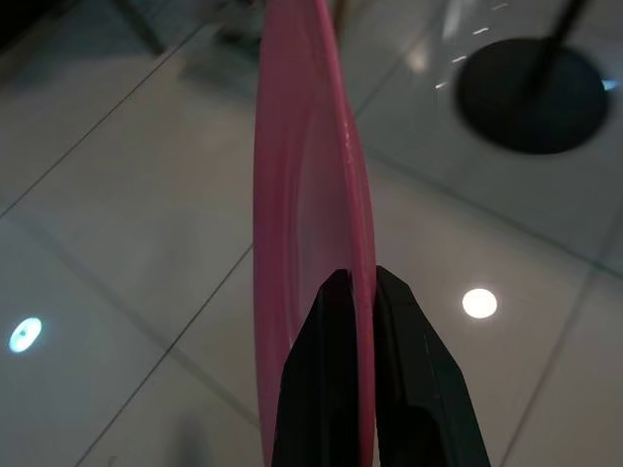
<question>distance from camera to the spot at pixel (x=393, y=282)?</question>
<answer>90 millimetres</answer>
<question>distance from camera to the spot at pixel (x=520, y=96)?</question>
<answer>910 millimetres</answer>
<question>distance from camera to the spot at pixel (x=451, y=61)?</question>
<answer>1008 millimetres</answer>
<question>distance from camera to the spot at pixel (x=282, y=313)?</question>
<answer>214 millimetres</answer>
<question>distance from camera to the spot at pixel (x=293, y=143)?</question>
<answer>160 millimetres</answer>
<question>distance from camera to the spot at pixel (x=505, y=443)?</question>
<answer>680 millimetres</answer>
